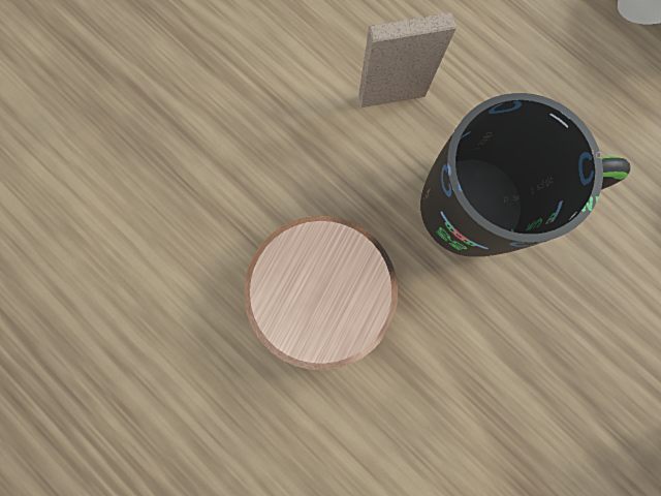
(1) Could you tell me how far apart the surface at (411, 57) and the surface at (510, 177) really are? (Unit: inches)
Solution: 3.9
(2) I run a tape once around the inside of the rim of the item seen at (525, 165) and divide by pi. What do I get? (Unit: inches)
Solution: 2.6
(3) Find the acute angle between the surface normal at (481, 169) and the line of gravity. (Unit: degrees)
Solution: 0
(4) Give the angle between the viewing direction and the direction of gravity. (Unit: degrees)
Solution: 9
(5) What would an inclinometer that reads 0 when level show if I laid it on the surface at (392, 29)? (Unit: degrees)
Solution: 0
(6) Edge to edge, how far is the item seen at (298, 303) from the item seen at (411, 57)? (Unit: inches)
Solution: 3.3
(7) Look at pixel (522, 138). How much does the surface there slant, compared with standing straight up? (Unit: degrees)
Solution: 2
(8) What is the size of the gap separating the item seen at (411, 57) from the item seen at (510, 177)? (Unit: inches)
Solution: 1.7
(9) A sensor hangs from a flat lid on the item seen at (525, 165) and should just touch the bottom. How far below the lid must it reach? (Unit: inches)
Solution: 2.8
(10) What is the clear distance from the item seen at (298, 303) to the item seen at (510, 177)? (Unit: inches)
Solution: 1.3
